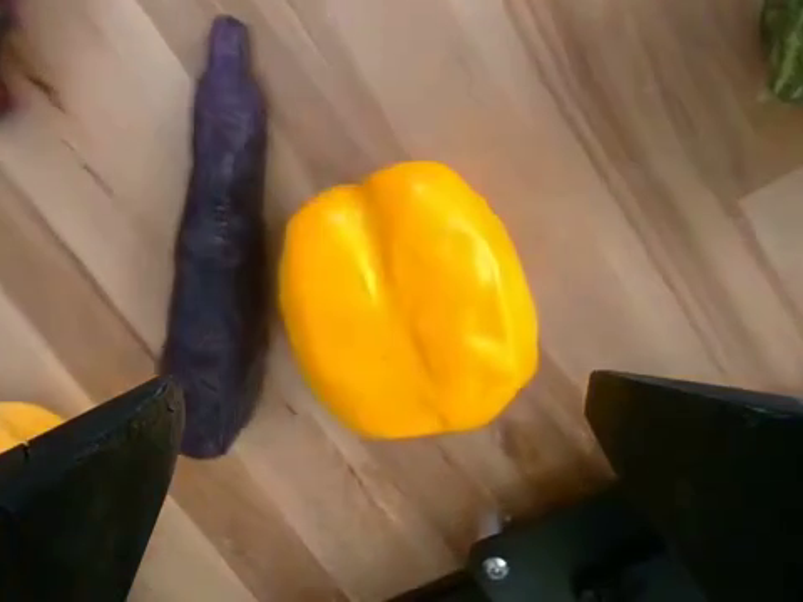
Operator: The yellow pepper at (410, 300): still ahead of the fingertips after they advance 4 inches in the direction they face?
Robot: no
Operator: Can you confirm the jaws are lined up with the yellow pepper at (410, 300) to within 0.9 inches?
Robot: yes
